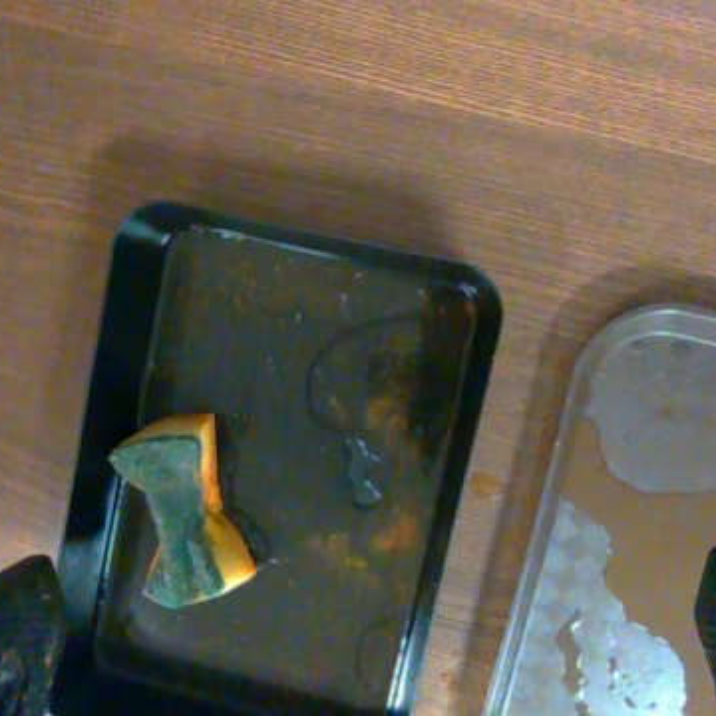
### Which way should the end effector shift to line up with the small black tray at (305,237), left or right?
It's left for the small black tray at (305,237).

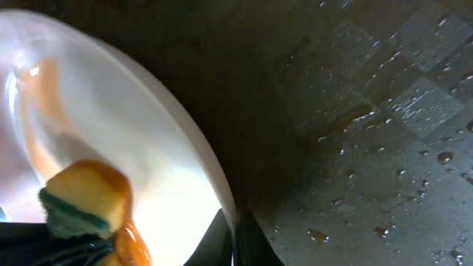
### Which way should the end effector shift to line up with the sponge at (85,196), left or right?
It's left for the sponge at (85,196).

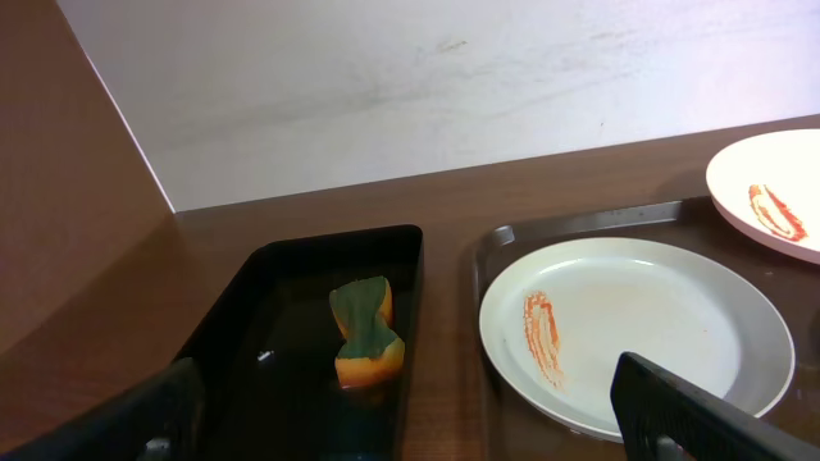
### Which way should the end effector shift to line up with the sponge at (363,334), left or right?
It's left for the sponge at (363,334).

